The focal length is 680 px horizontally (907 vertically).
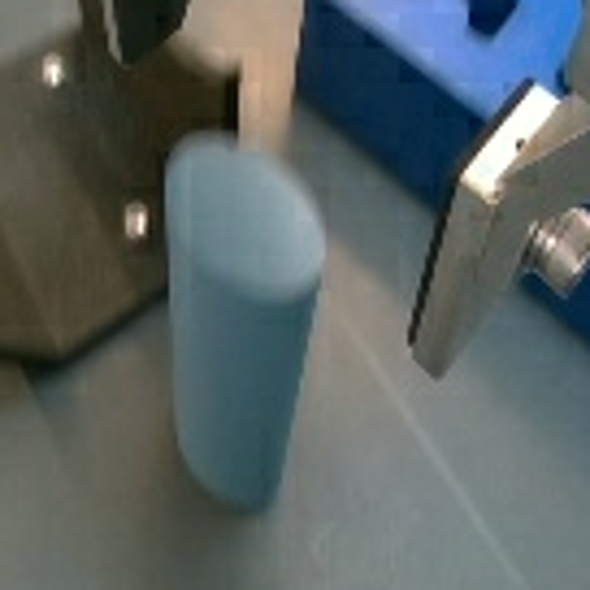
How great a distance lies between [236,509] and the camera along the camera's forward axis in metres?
0.23

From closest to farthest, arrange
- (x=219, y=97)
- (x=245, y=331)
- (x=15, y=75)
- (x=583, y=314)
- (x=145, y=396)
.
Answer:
(x=245, y=331), (x=219, y=97), (x=145, y=396), (x=583, y=314), (x=15, y=75)

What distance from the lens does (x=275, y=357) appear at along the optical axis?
6.72 inches

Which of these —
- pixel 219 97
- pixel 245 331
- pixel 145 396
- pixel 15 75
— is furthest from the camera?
pixel 15 75

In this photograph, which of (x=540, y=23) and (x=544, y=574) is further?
(x=540, y=23)

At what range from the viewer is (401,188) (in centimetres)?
30.3

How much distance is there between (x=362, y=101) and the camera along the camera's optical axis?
295mm

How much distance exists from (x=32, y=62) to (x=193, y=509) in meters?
0.17

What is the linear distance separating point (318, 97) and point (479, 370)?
117mm

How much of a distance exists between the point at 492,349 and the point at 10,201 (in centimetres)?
19.8

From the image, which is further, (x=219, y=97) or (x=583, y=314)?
(x=583, y=314)

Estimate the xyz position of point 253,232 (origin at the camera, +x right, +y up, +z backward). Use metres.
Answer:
(-0.010, 0.011, -0.158)

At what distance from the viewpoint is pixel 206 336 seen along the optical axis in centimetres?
17.0

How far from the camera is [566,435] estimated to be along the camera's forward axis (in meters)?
0.26

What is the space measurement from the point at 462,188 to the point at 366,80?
180 mm

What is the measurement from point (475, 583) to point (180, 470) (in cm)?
10.5

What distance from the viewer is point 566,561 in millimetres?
240

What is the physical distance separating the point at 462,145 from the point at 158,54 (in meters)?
0.12

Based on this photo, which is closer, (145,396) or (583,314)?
(145,396)

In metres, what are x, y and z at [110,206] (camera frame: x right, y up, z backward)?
(-0.075, 0.027, -0.272)

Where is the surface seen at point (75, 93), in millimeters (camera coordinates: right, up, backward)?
(-98, 68, -296)

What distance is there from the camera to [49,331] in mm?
245

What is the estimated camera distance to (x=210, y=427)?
20.1 cm
